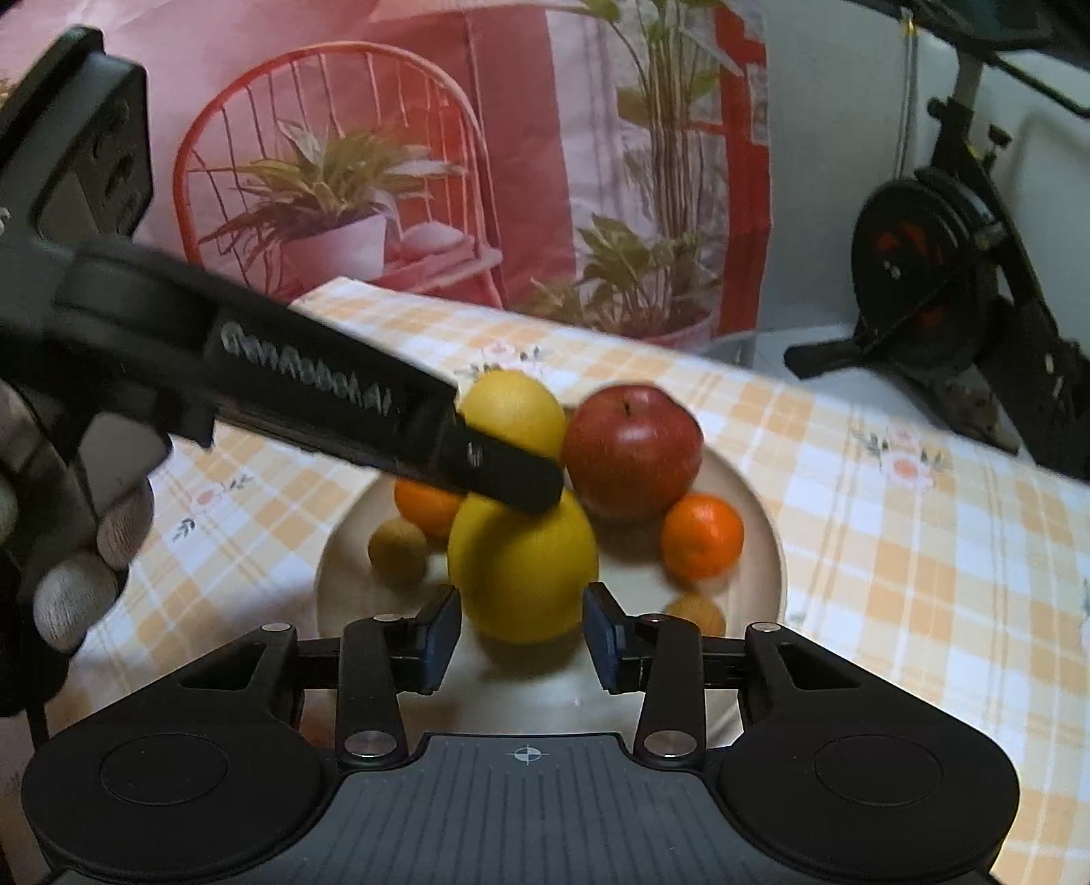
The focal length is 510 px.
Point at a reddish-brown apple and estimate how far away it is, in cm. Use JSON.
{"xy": [633, 446], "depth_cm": 19.7}
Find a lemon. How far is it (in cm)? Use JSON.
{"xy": [520, 572], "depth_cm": 15.9}
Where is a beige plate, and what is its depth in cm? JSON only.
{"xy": [497, 689], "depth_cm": 18.5}
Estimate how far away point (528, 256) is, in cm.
68.8
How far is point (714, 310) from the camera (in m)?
0.838
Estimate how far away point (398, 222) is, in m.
0.588
